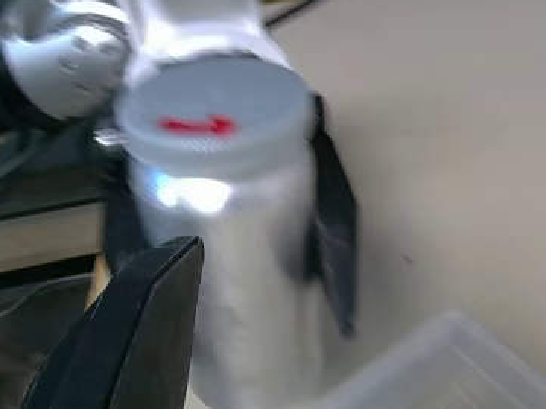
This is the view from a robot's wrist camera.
the point at (x=522, y=3) depth value - 0.633 m
farther from lens, the point at (x=180, y=186) or the point at (x=493, y=391) - the point at (x=493, y=391)
the point at (x=423, y=351)-the point at (x=2, y=285) closer to camera - the point at (x=423, y=351)
depth of the point at (x=283, y=151) - 0.164 m
viewer distance to the point at (x=516, y=386) - 0.276 m
